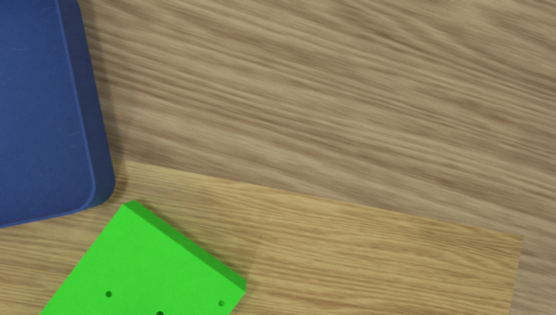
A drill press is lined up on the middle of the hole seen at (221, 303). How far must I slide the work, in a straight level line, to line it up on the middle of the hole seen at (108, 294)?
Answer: 8.2 centimeters
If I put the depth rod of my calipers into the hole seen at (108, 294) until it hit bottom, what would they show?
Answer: 0.5 centimeters
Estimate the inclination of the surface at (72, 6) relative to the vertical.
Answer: 0°
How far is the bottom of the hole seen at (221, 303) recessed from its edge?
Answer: 0.3 centimeters
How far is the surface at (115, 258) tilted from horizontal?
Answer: 0°
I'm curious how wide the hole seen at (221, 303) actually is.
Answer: 0.5 centimeters
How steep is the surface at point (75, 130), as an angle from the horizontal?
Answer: 0°
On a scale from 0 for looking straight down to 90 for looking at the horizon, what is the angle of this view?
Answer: 4°
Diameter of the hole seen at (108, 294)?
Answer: 0.5 centimeters
